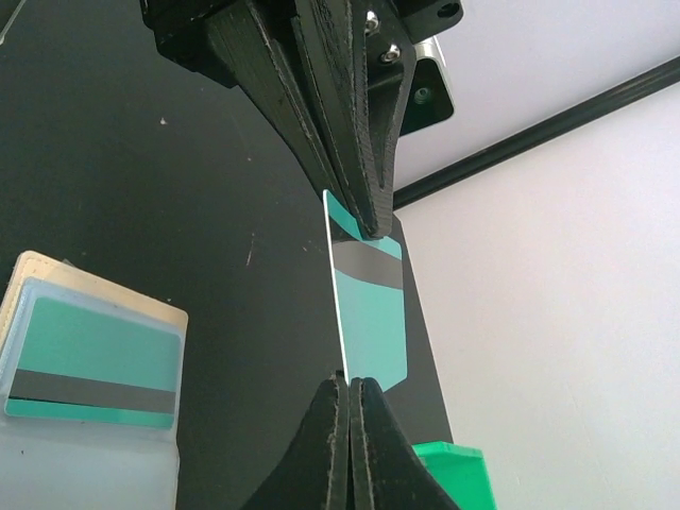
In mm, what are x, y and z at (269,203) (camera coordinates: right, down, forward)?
(-71, -56, 444)

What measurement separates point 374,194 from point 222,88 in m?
0.385

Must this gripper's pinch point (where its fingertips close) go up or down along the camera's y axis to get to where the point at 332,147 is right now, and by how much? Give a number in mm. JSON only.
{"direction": "up", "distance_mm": 66}

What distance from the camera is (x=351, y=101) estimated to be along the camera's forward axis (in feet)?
0.385

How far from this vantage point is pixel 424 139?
2.636 feet

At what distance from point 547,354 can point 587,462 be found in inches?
6.18

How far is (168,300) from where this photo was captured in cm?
27.7

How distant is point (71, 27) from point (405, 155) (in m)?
0.632

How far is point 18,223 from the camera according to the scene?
21.2 centimetres

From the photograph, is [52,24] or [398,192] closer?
[52,24]

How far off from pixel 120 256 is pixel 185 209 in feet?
0.259

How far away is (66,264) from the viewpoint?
0.224 m

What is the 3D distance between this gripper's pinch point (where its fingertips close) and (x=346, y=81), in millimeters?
85

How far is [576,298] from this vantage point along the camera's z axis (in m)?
0.668

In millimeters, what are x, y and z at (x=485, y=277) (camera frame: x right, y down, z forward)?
(275, 40, 766)

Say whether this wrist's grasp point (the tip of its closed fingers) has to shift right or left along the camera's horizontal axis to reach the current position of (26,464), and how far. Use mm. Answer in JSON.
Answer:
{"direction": "left", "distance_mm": 133}

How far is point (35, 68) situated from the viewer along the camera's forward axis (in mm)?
255

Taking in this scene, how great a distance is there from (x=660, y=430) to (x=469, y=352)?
0.275 metres

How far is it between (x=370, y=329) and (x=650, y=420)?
63.5cm

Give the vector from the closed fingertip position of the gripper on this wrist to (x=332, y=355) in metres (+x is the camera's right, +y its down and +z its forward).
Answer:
(-0.007, 0.071, 0.342)

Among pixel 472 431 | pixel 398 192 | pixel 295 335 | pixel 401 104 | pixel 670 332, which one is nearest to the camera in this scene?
pixel 401 104

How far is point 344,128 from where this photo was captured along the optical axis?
0.120 metres

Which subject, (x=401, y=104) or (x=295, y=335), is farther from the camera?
(x=295, y=335)

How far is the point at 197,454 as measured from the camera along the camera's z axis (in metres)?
0.251

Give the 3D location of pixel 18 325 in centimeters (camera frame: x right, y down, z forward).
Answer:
(-14.7, 3.2, 19.1)

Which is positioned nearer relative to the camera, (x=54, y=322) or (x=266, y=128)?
(x=54, y=322)

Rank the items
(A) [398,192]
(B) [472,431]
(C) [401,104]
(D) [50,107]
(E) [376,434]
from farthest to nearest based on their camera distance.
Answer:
(A) [398,192] > (B) [472,431] > (D) [50,107] > (C) [401,104] > (E) [376,434]
